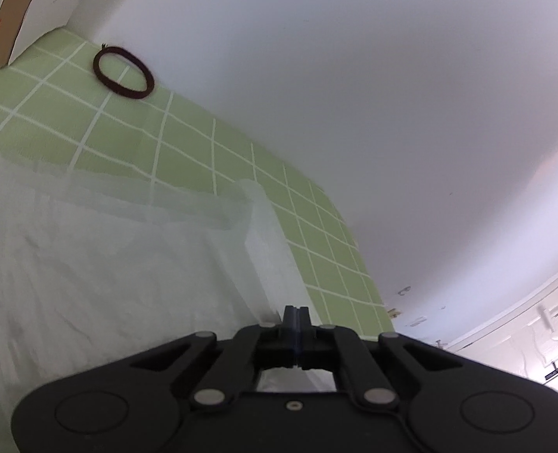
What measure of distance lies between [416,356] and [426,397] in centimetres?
2.7

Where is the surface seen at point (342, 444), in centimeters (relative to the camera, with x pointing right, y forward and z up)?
(1.1, 4.1, -3.9)

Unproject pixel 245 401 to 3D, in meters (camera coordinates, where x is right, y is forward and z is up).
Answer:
(-0.008, 0.053, -0.037)

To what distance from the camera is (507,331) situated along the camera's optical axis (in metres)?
1.650

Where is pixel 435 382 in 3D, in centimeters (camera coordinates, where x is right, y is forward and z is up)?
(3.6, 5.3, -3.7)

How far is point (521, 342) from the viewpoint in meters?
1.541

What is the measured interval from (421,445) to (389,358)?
39mm

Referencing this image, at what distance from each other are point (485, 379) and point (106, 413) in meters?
0.086

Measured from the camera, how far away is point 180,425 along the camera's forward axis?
44 millimetres

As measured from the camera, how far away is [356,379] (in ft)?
0.200

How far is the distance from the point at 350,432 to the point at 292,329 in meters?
0.063

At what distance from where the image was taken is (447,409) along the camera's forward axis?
0.043 meters

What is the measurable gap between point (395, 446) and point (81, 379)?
0.071 m

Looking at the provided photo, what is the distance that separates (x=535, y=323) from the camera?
1501 millimetres

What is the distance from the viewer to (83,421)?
1.51 inches

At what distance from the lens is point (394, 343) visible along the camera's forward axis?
0.265ft

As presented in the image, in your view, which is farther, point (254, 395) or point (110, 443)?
point (254, 395)

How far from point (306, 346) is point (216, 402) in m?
0.051

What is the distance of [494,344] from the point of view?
1.696 m
